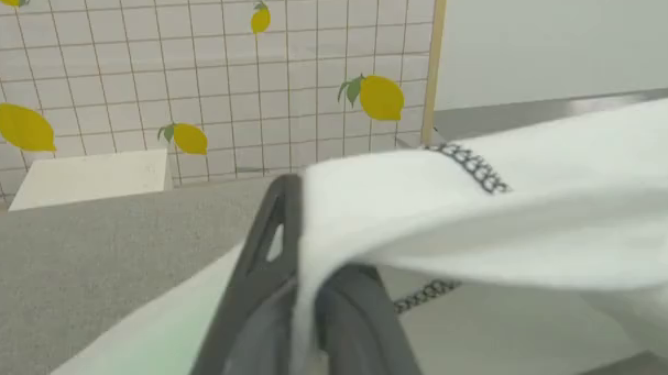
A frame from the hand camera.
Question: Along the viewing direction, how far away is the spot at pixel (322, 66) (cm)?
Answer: I'd say 90.6 centimetres.

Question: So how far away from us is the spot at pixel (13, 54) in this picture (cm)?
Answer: I'd say 77.0 centimetres.

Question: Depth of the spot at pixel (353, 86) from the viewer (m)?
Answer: I'd say 0.939 metres.

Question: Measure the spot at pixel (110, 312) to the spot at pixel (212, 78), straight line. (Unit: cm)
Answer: 63.0 centimetres

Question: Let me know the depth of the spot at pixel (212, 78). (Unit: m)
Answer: Approximately 0.870 metres.

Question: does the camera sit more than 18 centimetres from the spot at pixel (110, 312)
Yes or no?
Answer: Yes

